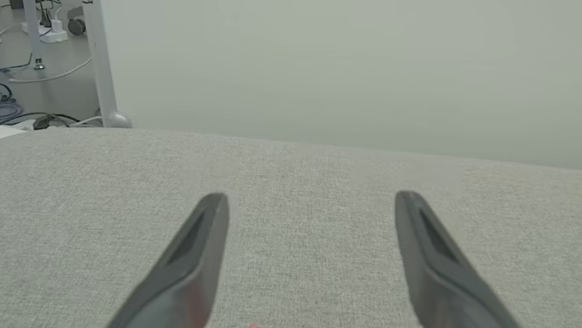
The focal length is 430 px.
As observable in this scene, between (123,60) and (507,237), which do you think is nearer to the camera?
(507,237)

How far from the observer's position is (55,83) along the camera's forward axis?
4.661 feet

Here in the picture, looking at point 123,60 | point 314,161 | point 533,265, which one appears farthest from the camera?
point 123,60

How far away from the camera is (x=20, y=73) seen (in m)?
1.471

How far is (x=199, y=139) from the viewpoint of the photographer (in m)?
0.457

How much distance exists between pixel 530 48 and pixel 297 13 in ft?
1.100

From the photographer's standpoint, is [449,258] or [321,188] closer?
[449,258]

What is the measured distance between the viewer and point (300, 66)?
64.8 cm

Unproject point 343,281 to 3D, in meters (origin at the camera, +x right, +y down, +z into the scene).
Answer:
(0.036, 0.080, 0.284)

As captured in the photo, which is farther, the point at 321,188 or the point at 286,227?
the point at 321,188

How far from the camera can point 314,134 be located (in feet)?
2.323

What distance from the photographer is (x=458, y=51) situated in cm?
61.4

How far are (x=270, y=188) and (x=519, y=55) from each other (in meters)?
0.455

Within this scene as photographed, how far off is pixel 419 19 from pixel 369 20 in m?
0.068

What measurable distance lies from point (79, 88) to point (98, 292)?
1321 millimetres

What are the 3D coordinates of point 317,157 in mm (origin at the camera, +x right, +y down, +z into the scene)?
(27, -7, 433)

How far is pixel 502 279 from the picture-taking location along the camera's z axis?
29.6 centimetres

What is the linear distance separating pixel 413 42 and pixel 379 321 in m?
0.462

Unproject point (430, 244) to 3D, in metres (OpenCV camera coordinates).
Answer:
(0.029, 0.017, 0.087)

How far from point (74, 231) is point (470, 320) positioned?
1.018 ft

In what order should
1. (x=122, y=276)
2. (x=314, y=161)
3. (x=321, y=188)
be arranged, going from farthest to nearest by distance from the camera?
1. (x=314, y=161)
2. (x=321, y=188)
3. (x=122, y=276)

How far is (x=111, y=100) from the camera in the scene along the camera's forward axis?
0.719m

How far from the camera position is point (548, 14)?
1.887ft
